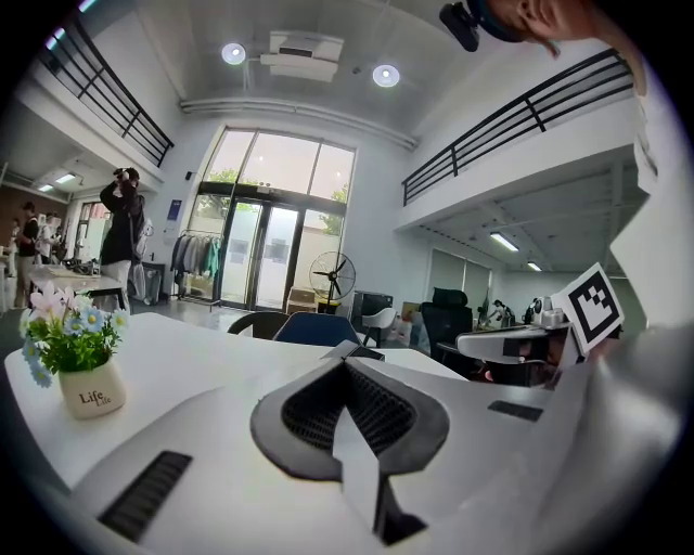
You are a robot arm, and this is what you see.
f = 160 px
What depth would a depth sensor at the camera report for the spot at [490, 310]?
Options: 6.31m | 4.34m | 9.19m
4.34m
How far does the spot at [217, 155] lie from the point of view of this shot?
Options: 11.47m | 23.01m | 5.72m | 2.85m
2.85m
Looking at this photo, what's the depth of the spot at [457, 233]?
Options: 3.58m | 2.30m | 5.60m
3.58m
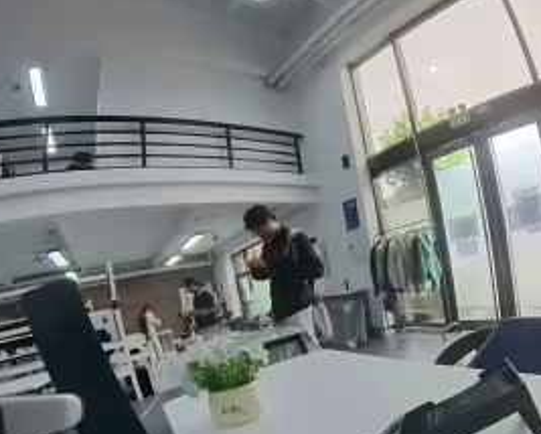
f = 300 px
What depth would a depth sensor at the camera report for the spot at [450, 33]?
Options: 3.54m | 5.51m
3.54m
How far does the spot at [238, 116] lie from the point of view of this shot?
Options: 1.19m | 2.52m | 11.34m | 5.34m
5.34m
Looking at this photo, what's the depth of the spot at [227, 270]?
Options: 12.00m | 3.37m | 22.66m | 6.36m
6.36m
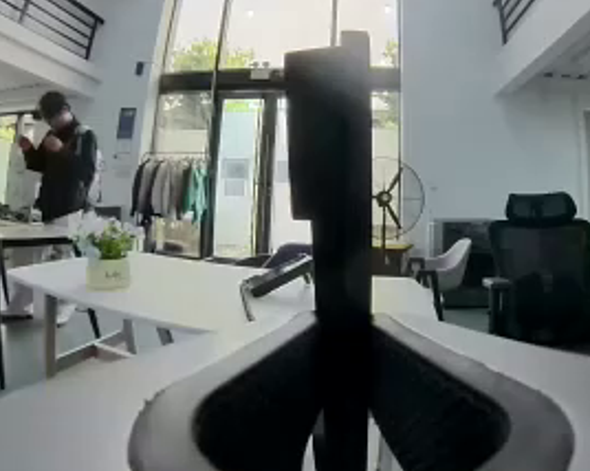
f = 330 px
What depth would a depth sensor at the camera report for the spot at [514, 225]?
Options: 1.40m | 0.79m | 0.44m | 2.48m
1.40m
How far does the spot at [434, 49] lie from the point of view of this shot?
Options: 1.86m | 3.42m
3.42m
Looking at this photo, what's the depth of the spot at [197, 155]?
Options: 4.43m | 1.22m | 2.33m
4.43m
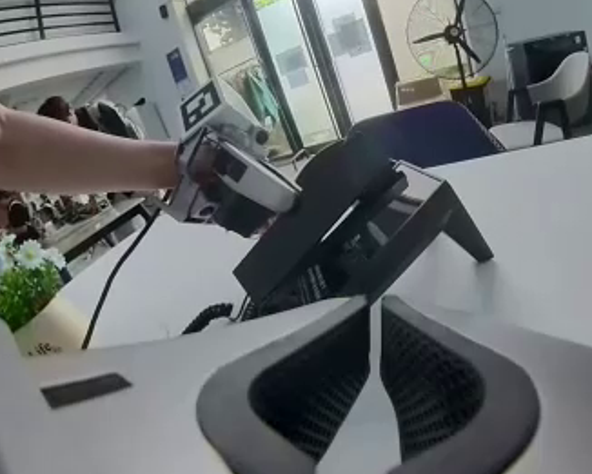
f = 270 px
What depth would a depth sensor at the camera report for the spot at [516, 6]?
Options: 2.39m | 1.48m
1.48m
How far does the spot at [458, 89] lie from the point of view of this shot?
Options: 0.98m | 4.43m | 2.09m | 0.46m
2.09m
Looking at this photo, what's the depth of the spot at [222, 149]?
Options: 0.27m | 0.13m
0.27m
